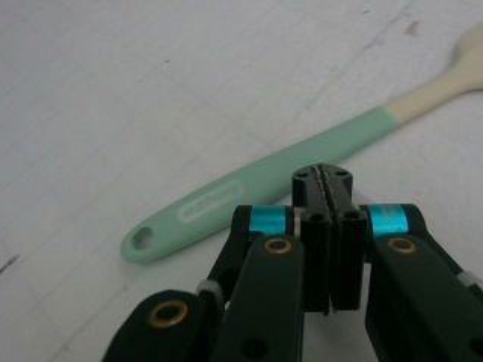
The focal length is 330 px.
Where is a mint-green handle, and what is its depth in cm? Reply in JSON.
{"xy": [255, 184], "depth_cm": 10.3}
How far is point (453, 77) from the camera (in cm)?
13.0
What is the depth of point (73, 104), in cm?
15.8
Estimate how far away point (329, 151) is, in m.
0.120
